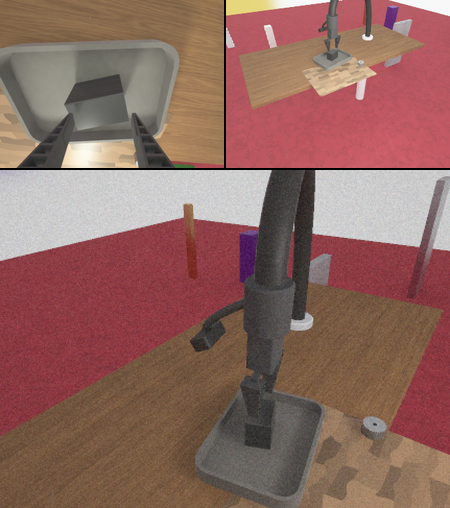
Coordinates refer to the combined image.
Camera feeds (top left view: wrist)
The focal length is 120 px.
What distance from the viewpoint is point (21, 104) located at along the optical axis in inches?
7.01

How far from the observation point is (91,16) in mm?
140

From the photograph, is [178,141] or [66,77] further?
[178,141]

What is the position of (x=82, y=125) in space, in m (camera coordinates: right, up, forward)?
(-0.037, -0.053, 0.146)

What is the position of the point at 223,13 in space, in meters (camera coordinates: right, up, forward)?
(0.138, 0.087, 0.144)

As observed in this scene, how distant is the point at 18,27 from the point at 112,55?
4.73 inches

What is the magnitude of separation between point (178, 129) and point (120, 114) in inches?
6.80

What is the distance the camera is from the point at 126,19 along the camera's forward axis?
0.470 ft

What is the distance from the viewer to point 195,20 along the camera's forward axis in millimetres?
146

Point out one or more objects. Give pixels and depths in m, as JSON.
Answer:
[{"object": "block", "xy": [97, 103], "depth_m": 0.130}, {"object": "tray", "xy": [59, 71], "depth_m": 0.168}]

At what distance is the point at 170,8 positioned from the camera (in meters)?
0.139

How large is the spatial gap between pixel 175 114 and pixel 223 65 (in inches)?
4.25

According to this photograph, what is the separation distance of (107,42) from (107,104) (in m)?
0.072

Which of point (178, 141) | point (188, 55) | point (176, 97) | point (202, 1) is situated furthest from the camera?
point (178, 141)

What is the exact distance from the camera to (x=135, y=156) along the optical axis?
0.859ft

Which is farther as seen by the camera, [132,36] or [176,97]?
[176,97]

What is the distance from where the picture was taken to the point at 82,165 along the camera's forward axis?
0.946 ft

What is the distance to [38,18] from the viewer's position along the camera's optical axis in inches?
5.49
